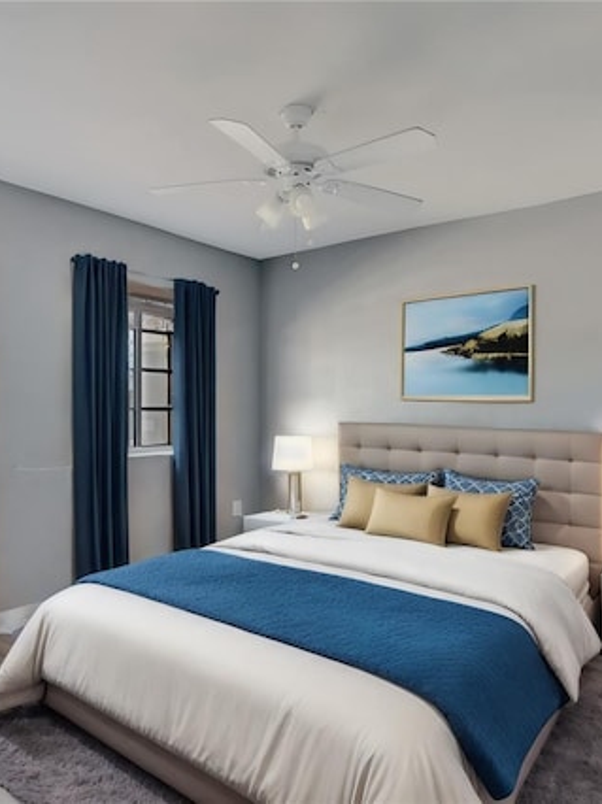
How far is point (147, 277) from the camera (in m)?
4.434
